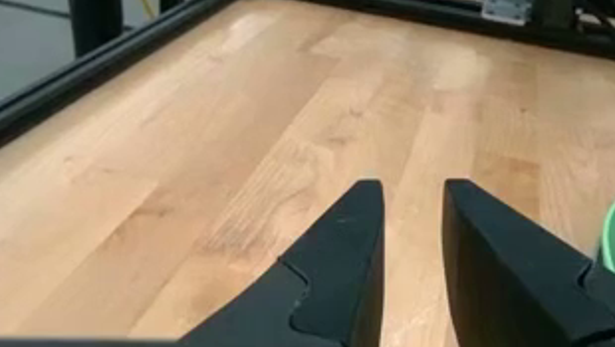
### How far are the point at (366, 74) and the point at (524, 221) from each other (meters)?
Approx. 0.513 m.

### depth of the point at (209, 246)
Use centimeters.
Approx. 36.7 cm.

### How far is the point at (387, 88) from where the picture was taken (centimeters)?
Approx. 56.9 cm.

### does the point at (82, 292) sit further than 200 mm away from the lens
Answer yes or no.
Yes.

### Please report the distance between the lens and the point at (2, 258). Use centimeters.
Approx. 34.6 cm.

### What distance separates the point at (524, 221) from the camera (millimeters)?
Approx. 88 mm.

